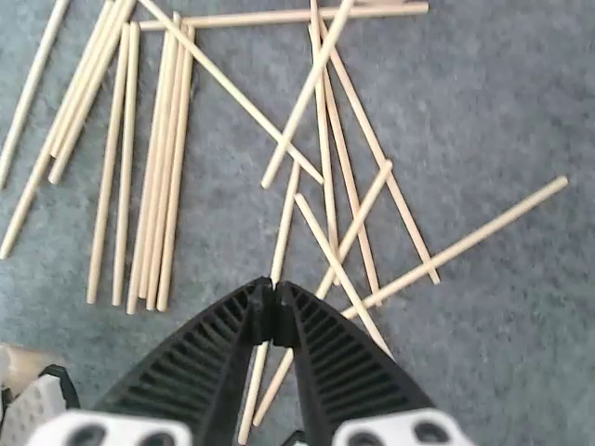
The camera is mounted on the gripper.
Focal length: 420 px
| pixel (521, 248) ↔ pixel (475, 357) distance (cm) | 7.6 |
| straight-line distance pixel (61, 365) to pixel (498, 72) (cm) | 35.1 |
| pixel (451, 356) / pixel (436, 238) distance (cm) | 7.6 |
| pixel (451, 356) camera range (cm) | 27.1 |
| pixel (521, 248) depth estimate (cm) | 27.1 |
